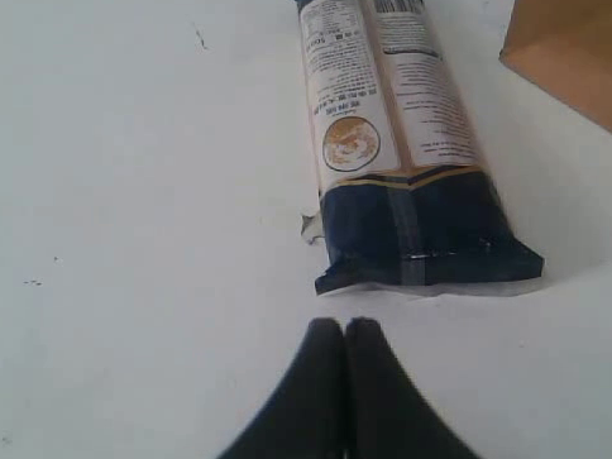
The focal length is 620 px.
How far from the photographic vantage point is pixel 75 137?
38.4cm

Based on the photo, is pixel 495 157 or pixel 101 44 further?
pixel 101 44

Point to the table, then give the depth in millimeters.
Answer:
[96,175], 356 millimeters

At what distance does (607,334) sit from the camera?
0.833 ft

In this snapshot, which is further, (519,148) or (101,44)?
(101,44)

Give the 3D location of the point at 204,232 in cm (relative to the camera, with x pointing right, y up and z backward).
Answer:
(-5.1, -0.1, -31.8)

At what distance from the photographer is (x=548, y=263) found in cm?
28.2

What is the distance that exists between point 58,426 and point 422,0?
37.8cm

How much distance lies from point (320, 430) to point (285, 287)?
0.208 metres

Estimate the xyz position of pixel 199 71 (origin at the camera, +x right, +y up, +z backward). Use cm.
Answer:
(-7.3, 10.8, -42.3)

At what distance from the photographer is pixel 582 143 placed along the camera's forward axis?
335mm

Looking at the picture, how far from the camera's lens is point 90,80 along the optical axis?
1.400 ft

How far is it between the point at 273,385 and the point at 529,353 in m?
0.104

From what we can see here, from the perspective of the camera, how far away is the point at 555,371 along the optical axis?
24.6 centimetres

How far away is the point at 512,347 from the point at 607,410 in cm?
4.0

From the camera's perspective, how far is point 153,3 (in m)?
0.499

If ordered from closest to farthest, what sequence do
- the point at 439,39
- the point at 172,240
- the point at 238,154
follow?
1. the point at 172,240
2. the point at 238,154
3. the point at 439,39

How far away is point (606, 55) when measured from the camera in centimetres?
32.8
